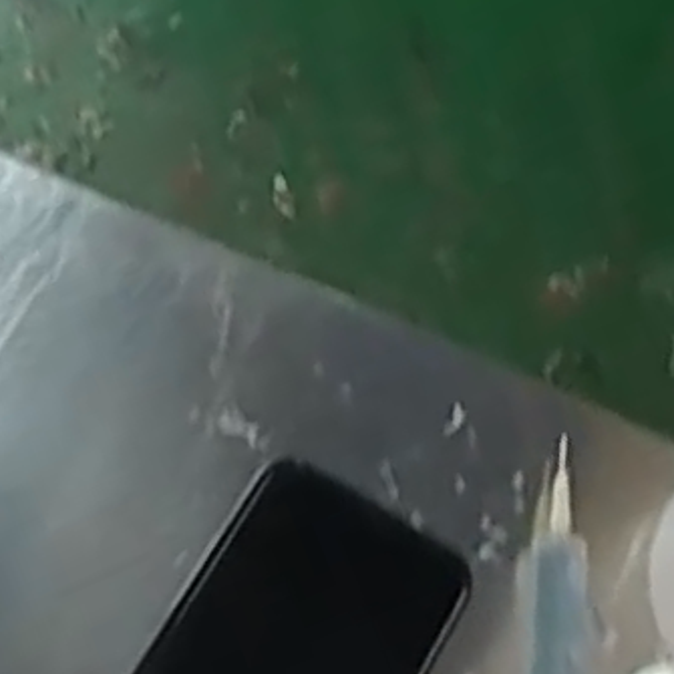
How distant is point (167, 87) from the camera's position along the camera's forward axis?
49.5 cm

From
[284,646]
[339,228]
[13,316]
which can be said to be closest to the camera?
[284,646]

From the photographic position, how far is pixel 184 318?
0.422 meters

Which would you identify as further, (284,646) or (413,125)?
(413,125)

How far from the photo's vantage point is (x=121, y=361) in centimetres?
41.3

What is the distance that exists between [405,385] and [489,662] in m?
0.094

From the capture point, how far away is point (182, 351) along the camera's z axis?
1.367 feet

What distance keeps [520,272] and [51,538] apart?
0.200m

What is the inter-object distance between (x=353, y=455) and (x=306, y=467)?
0.063 feet

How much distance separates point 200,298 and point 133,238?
3.2cm

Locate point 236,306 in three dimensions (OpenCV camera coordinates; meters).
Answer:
(-0.034, -0.010, 0.426)

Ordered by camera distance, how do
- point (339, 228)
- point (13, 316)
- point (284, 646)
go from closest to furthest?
point (284, 646)
point (13, 316)
point (339, 228)

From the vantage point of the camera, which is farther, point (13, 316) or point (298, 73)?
point (298, 73)

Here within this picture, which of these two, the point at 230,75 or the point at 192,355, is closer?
the point at 192,355

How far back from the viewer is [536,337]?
0.470 meters

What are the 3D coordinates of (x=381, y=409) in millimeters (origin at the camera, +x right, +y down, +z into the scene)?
(14, 24, 417)

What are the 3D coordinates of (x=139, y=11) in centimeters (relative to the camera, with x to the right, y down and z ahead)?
(-7.7, -12.7, 50.5)

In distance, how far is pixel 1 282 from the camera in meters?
0.420

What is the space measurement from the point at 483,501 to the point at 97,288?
0.475ft

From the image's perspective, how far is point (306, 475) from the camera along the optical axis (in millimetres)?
395

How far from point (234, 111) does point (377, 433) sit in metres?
0.151

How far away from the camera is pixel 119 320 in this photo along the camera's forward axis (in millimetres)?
419

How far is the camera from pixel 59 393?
0.406 meters
